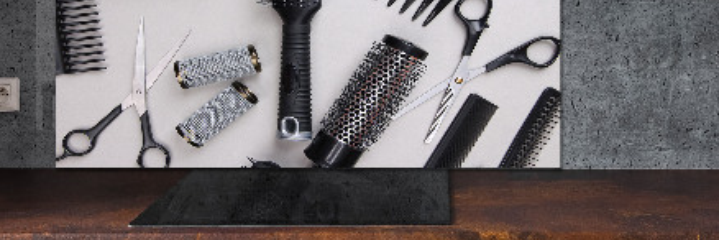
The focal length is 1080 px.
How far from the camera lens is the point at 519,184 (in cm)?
212

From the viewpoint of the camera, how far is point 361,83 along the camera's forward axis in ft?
7.55

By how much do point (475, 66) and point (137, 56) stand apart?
0.72 meters

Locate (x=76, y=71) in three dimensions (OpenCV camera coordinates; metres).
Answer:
(-0.60, -0.10, 2.36)

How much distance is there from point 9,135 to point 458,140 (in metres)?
0.96

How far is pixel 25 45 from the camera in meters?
2.37

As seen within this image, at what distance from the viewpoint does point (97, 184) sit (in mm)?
2216

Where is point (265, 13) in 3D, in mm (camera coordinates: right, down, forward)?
(-198, -225, 2310)

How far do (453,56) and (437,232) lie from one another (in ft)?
2.18

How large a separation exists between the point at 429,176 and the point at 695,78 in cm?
61

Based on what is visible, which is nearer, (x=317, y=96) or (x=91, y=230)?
(x=91, y=230)

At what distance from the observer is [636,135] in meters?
2.28

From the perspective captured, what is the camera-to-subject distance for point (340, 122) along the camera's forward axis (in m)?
2.31

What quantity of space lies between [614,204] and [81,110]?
115 cm

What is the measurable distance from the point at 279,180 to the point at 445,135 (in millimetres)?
363

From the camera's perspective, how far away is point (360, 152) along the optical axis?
2.32m

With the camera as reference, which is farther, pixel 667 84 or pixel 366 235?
pixel 667 84

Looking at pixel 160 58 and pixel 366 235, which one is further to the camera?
pixel 160 58

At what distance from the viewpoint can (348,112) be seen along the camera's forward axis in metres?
2.31

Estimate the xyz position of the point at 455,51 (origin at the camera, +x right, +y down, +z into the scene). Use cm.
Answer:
(20, -14, 228)

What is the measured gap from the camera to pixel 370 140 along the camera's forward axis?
91.1 inches
